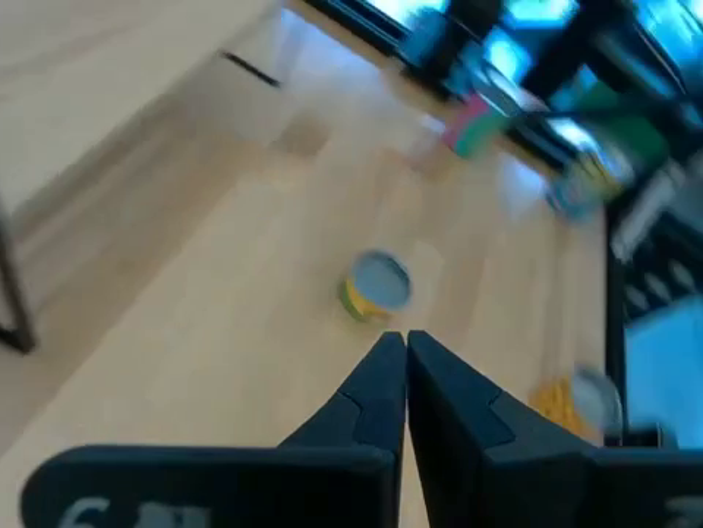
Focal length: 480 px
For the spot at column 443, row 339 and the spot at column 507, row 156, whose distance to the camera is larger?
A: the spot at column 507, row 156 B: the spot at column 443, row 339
A
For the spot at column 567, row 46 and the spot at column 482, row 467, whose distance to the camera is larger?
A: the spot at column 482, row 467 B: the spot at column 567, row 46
B
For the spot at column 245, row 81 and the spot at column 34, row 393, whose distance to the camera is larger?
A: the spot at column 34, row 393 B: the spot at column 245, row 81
B
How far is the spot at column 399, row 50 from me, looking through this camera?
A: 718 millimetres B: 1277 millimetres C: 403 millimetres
A
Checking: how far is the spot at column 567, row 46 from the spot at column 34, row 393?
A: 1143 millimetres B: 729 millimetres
A
